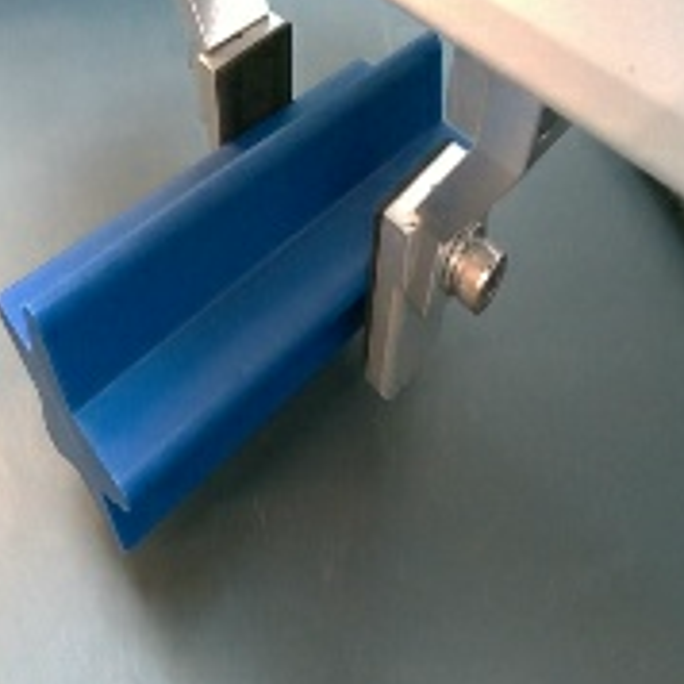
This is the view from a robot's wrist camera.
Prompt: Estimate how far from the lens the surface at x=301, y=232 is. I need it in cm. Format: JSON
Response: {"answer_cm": 12.9}

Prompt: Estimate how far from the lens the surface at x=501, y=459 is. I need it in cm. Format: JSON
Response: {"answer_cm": 15.2}

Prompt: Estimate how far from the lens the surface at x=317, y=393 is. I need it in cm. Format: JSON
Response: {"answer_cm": 15.5}

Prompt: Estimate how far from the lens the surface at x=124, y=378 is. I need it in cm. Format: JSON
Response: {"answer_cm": 10.4}

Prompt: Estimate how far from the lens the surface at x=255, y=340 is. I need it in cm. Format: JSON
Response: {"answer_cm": 11.0}

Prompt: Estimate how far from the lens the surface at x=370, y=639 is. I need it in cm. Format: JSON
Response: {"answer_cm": 12.5}

